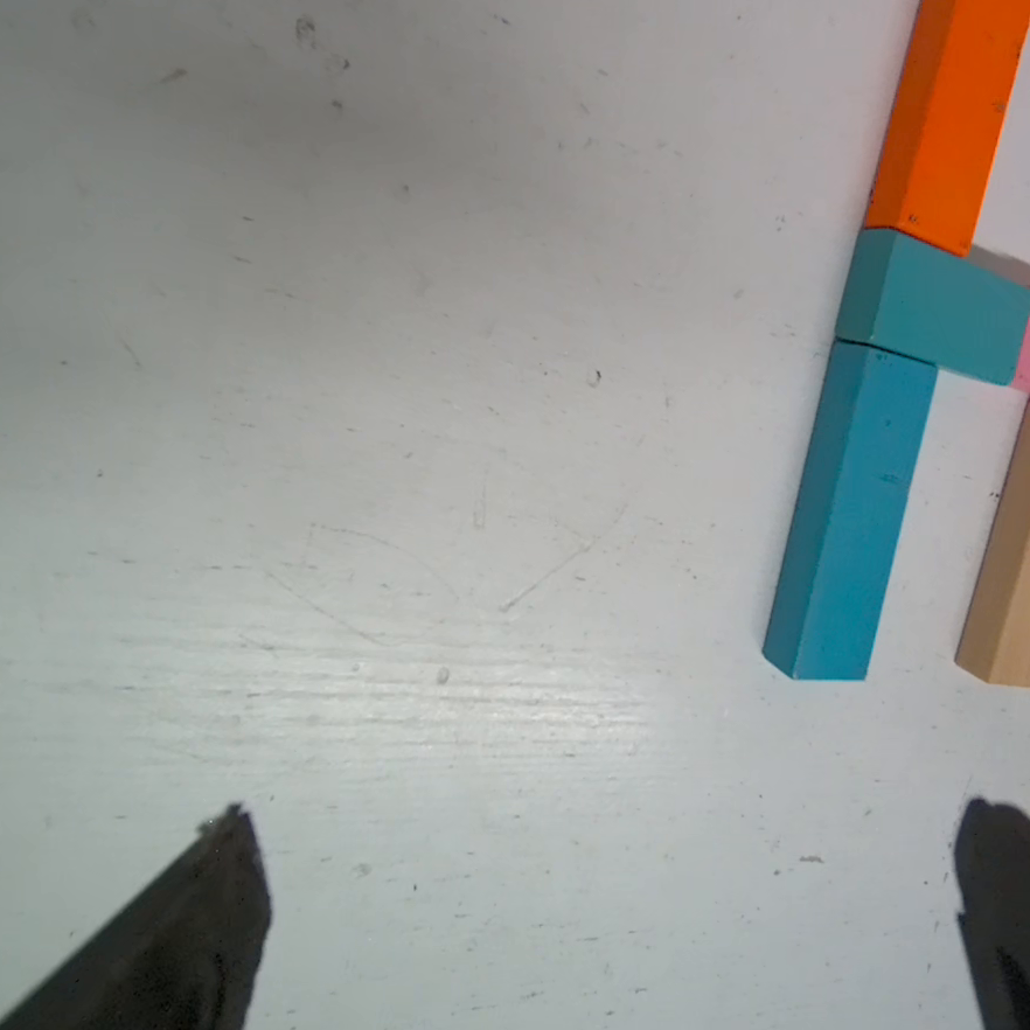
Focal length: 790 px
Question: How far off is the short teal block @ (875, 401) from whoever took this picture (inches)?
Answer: 8.6

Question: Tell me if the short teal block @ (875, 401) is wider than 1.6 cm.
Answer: yes

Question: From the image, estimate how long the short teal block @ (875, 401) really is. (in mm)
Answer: 90

